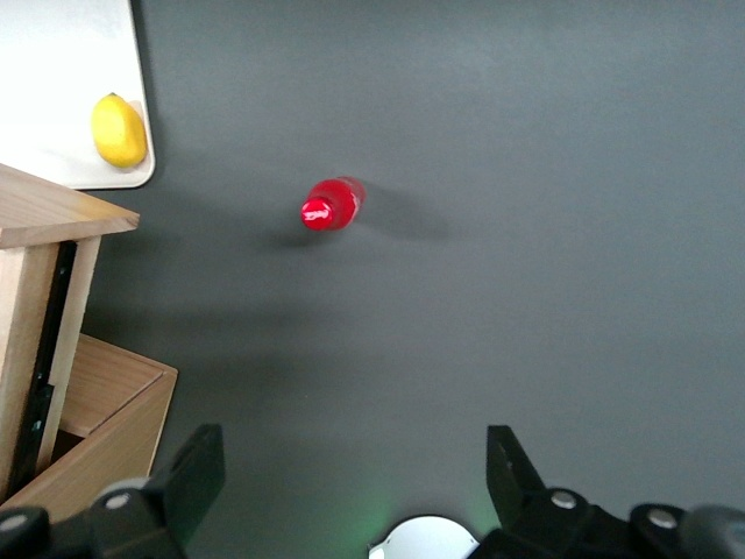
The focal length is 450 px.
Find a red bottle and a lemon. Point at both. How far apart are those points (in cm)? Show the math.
Red bottle: pixel (334, 200), depth ≈ 40.5 cm
Lemon: pixel (118, 127), depth ≈ 51.0 cm
Gap in the image plane ≈ 27.9 cm
Depth gap = 51.0 − 40.5 = 10.5 cm
Straight-line distance = √(gap in the image plane² + depth gap²) = √(27.9² + 10.5²) = 29.8 cm
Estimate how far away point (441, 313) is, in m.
0.599
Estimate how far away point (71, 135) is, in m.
0.558
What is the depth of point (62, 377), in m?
0.411
